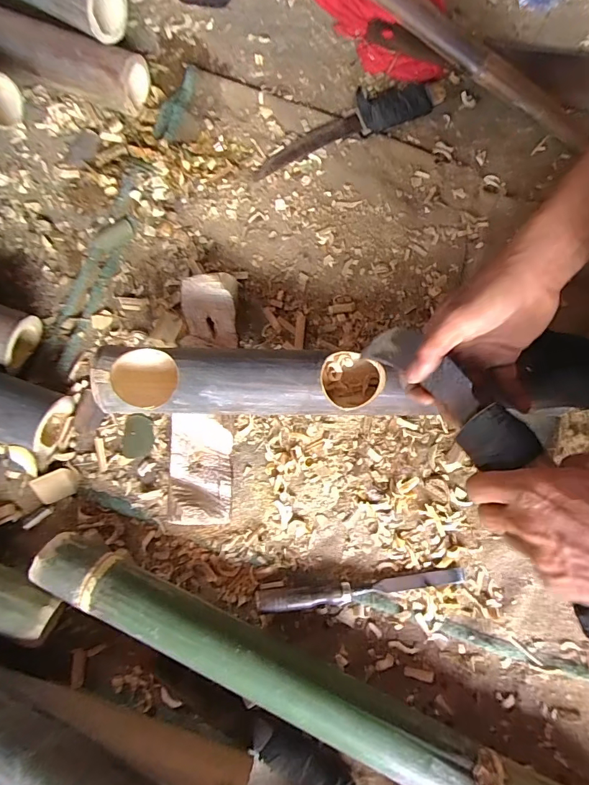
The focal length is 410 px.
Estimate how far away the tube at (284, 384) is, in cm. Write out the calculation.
Edges: (95, 401), (432, 406)
Physical size ≈ 37.4 cm
Size in the image = √((432 − 95)² + (406 − 401)²) = 337 px
Distance = focal length × physical size / size in the image = 410 × 37.4 / 337 = 45.5 cm
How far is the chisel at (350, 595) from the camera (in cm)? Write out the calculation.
Edges: (256, 603), (465, 578)
Physical size ≈ 24.6 cm
Size in the image = √((465 − 256)² + (603 − 578)²) = 210 px
Distance = focal length × physical size / size in the image = 410 × 24.6 / 210 = 48.0 cm
